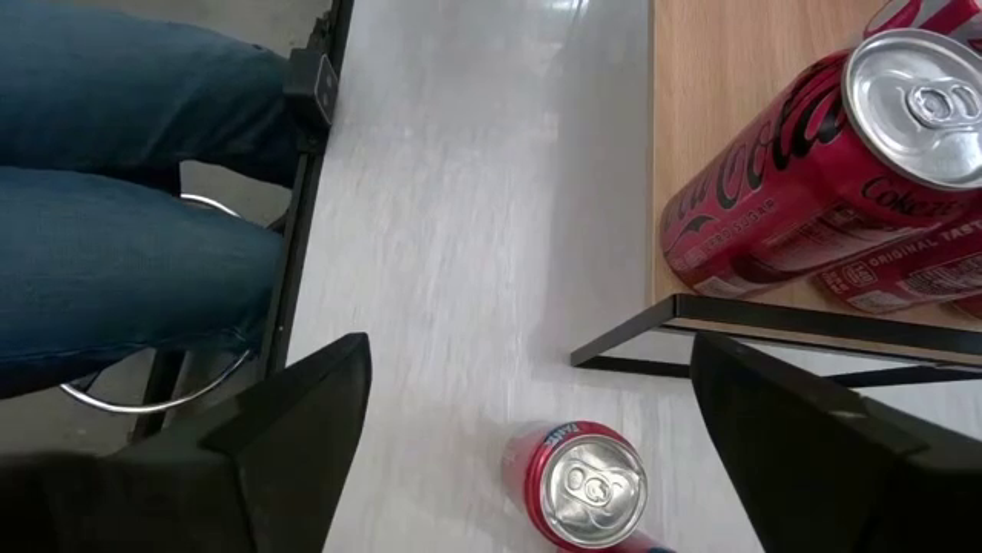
Operator: How far to the side of the end effector does the can seen at column 847, row 171 lie? Tell me briefly.
Robot: Close to 9.8 cm right.
Operator: remaining end effector advance to the red canned beverage seen at column 922, row 271? Tell me briefly.
Robot: 9.4 cm or so.
Operator: Give the lateral move that would center the gripper on the red canned beverage seen at column 922, row 271. Tell me briefly.
Robot: Approximately 16.7 cm right.
